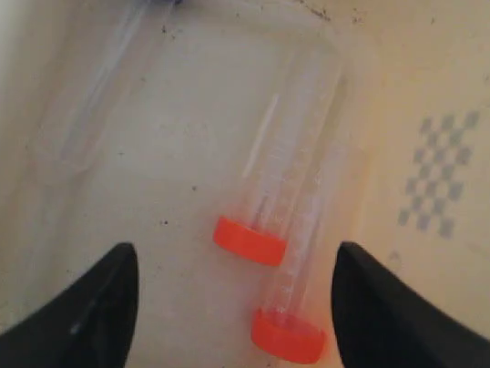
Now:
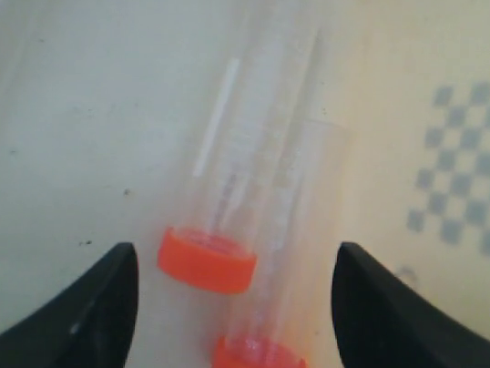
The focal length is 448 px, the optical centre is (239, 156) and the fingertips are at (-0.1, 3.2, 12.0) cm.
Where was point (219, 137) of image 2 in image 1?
[262, 149]
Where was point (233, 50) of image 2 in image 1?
[276, 87]
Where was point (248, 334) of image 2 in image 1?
[278, 301]
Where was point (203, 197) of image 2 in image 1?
[248, 193]
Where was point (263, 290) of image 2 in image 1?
[292, 268]
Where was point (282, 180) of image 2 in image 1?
[310, 186]
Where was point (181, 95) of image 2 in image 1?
[238, 118]
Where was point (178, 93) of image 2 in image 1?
[236, 117]
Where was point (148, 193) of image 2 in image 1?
[209, 189]
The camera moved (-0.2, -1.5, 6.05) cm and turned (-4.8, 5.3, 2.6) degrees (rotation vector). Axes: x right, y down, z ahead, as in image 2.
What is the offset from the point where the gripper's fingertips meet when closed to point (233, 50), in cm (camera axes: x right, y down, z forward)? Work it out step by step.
Same point in image 1: (276, 87)
Lens distortion: small
Corrected for the turn = (276, 87) rotated by (4.8, -5.3, -2.6) degrees = (231, 48)
Disparity in x = 231 − 233 = -2 px, too small to triangulate
Depth by eye ≈ 17.1 cm
Right of the camera = (x − centre x) × depth ÷ focal length = (233 − 239) × 17.1 ÷ 448 = -0.2 cm
Down from the camera = (y − centre y) × depth ÷ focal length = (50 − 156) × 17.1 ÷ 448 = -4.0 cm
Offset = (right, down, depth) − fingertips = (-0.2, -4.0, 17.1) − (-0.1, 3.2, 12.0) = (-0.1, -7.2, 5.1) cm
Between the fingers? no
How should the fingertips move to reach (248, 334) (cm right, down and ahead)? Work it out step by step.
Same point in image 1: (278, 301)
Lens distortion: small
Corrected for the turn = (278, 301) rotated by (4.8, -5.3, -2.6) degrees = (242, 259)
Disparity in y = 259 − 334 = -75 px
Pixels from centre = 259 − 156 = 103 px
Depth = (focal length × move down − pixels from centre × move ahead) ÷ disparity = (448 × (-1.5) − 103 × 6.05) ÷ (-75) = (-672 − 623.15) ÷ (-75) = -1295.15 ÷ (-75) = 17.3 cm
Right of the camera = (x − centre x) × depth ÷ focal length = (248 − 239) × 17.3 ÷ 448 = 0.3 cm
Down from the camera = (y − centre y) × depth ÷ focal length = (334 − 156) × 17.3 ÷ 448 = 6.9 cm
Offset = (right, down, depth) − fingertips = (0.3, 6.9, 17.3) − (-0.1, 3.2, 12.0) = (0.4, 3.7, 5.3) cm
Between the fingers? no
